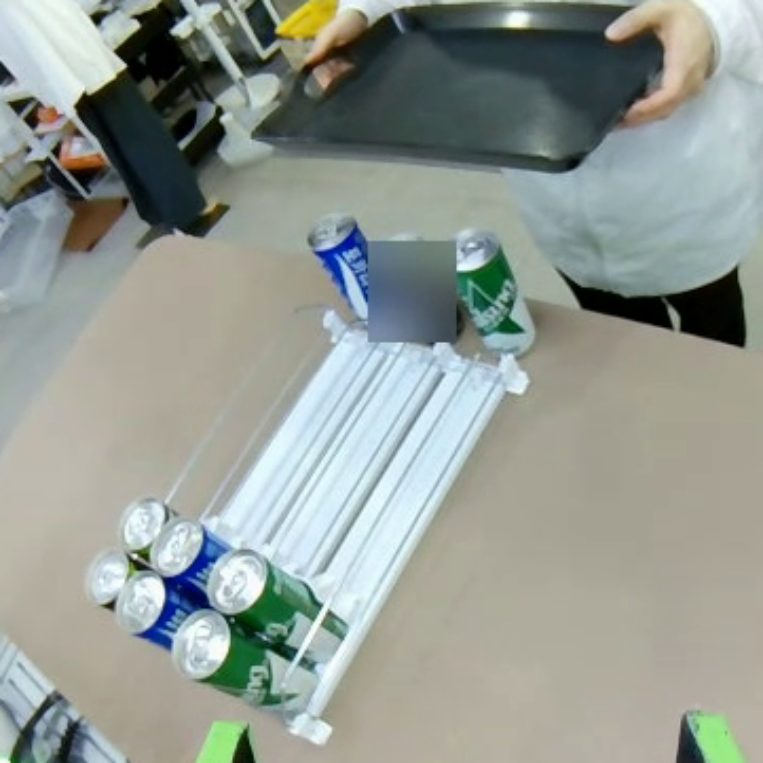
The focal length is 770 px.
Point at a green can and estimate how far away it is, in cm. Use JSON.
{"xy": [491, 294], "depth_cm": 65.7}
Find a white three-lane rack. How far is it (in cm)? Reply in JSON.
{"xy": [337, 493], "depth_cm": 71.6}
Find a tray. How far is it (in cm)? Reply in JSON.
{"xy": [518, 87], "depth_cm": 61.2}
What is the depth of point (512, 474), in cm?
67.4
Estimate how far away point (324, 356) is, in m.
0.816
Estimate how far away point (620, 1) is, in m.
0.630
